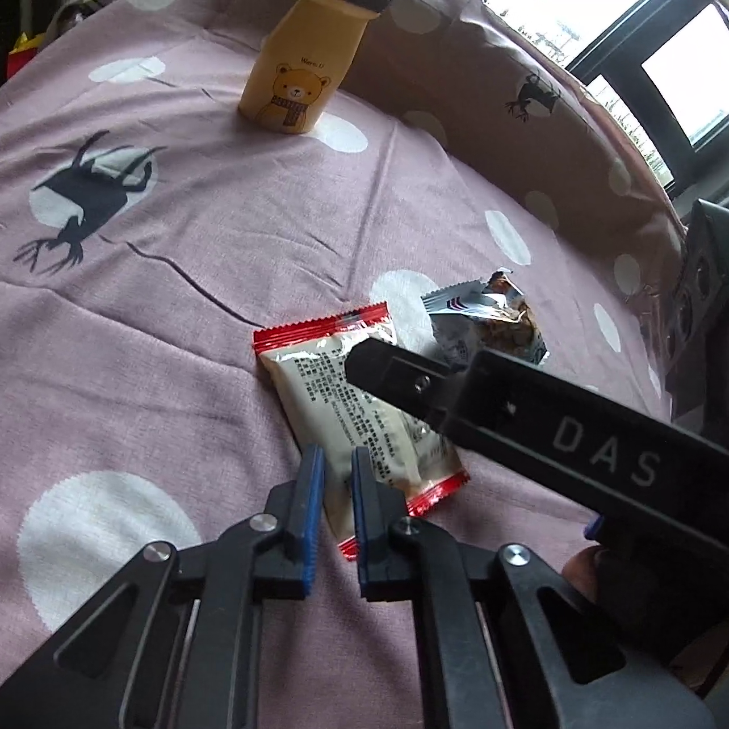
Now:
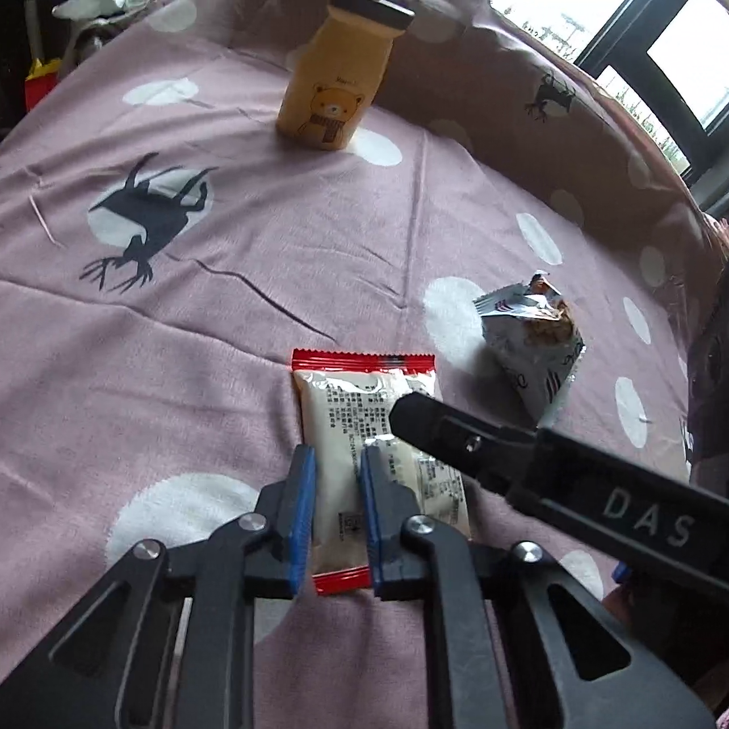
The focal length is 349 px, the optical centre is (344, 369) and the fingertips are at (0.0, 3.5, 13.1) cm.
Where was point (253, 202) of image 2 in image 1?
[196, 183]
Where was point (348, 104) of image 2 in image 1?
[313, 86]
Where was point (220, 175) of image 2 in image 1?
[167, 155]
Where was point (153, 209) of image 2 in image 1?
[94, 189]
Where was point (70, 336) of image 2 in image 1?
out of view
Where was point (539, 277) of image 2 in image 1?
[501, 275]
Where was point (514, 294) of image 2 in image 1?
[471, 292]
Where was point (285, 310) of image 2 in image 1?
[214, 298]
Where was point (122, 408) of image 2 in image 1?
[39, 397]
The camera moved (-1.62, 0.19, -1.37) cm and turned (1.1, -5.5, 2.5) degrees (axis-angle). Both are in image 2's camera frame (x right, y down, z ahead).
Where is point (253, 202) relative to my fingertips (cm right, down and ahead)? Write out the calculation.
Same point in image 1: (196, 183)
Lens distortion: too large to triangulate
Estimated depth ≈ 18.1 cm
Right of the camera ≈ -5.3 cm
Down from the camera ≈ -9.7 cm
Offset = (right, down, depth) - fingertips = (-5.3, -9.7, 18.1) - (0.0, 3.5, 13.1) = (-5.3, -13.2, 5.0) cm
Between the fingers? no
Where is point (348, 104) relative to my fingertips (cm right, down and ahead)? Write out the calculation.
Same point in image 1: (313, 86)
Lens distortion: too large to triangulate
Estimated depth ≈ 20.8 cm
Right of the camera ≈ 0.3 cm
Down from the camera ≈ -20.1 cm
Offset = (right, down, depth) - fingertips = (0.3, -20.1, 20.8) - (0.0, 3.5, 13.1) = (0.3, -23.6, 7.7) cm
Between the fingers? no
